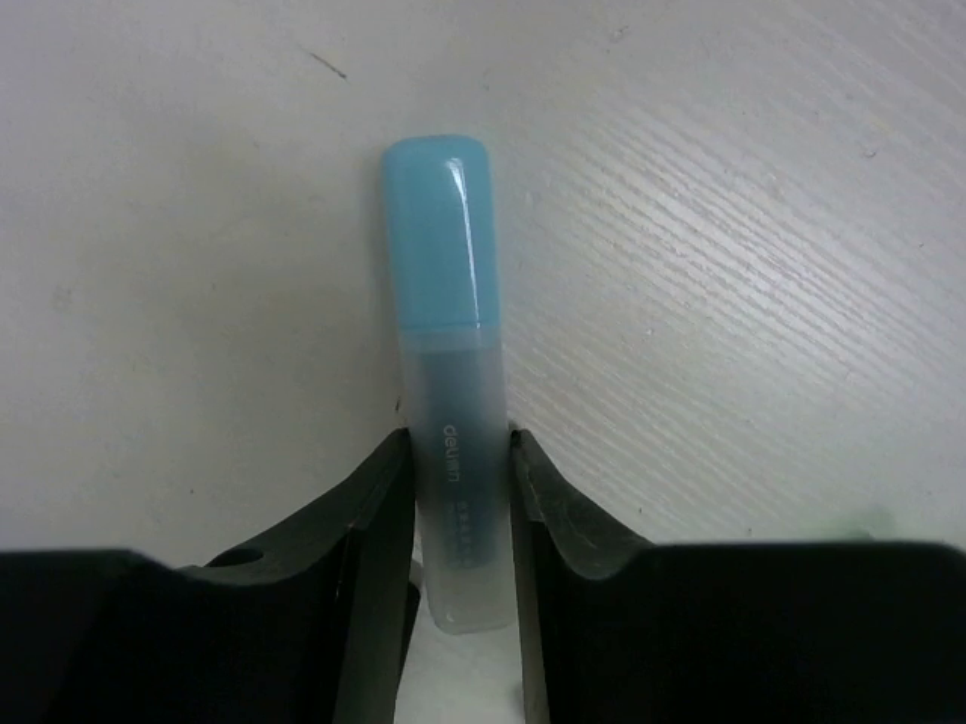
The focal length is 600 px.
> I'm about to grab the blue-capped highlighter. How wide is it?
2.2 cm.
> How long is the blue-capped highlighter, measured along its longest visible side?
11.5 cm.
